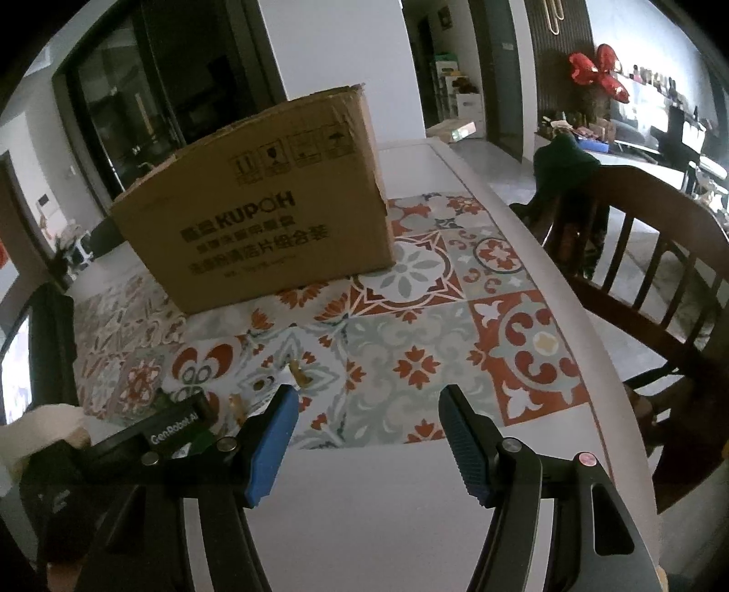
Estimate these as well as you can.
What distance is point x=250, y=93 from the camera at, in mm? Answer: approx. 1035mm
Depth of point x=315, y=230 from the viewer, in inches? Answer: approx. 8in
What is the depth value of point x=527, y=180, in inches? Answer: approx. 73in
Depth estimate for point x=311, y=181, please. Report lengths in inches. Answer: approx. 7in
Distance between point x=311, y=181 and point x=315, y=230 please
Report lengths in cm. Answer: approx. 4cm
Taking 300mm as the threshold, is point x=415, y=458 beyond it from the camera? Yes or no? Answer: no
